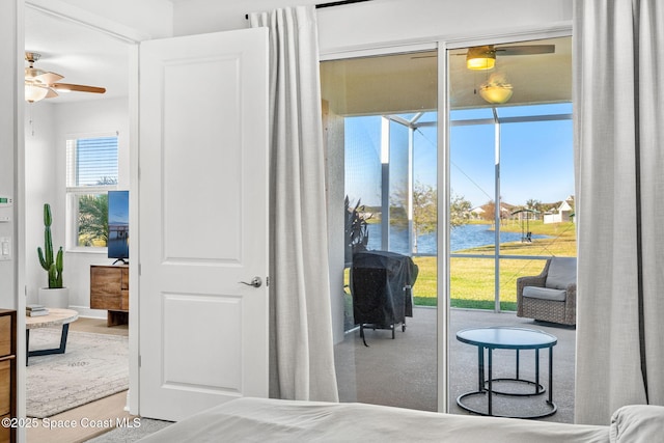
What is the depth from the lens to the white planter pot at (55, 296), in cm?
764.1
